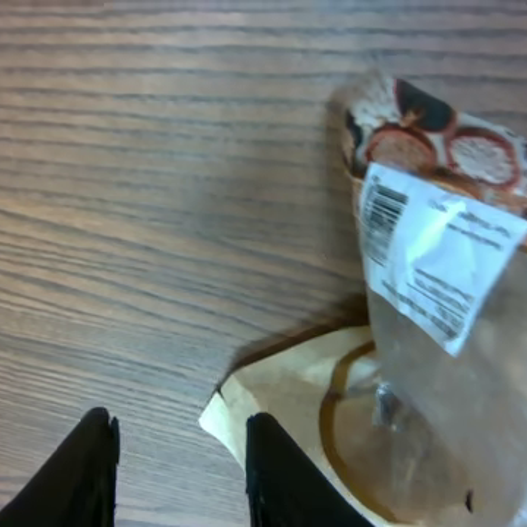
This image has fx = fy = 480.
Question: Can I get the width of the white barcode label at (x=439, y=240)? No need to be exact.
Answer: Approximately 4 centimetres

